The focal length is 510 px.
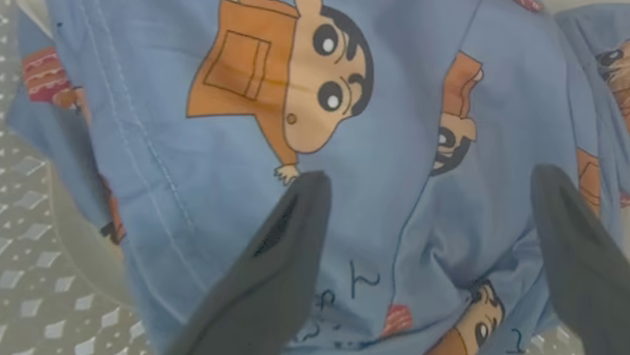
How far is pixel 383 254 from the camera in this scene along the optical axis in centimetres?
14.5

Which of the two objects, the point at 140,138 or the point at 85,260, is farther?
the point at 85,260

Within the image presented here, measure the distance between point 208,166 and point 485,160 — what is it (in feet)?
0.26

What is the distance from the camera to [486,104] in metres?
0.15

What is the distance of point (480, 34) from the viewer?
0.479ft

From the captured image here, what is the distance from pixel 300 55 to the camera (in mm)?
138

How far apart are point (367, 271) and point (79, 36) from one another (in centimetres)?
10.3

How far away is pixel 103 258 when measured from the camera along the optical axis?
0.20 m

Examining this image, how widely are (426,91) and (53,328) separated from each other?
0.13m

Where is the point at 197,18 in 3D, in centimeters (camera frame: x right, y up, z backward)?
(-3.2, 4.3, -14.3)

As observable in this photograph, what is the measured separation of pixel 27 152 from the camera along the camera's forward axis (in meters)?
0.18

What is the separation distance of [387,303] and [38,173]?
117mm

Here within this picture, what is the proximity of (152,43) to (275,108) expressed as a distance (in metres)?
0.04

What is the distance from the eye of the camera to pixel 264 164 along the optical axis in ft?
0.46

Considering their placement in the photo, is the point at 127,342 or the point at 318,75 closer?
the point at 318,75

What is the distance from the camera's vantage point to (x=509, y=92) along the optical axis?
5.85 inches

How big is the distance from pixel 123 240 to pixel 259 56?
6.3 centimetres

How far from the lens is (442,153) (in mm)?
146

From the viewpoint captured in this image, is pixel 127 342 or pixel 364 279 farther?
pixel 127 342

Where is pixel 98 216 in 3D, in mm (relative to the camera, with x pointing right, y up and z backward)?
(-61, -10, -170)

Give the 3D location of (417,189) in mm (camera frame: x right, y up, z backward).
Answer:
(28, -4, -143)
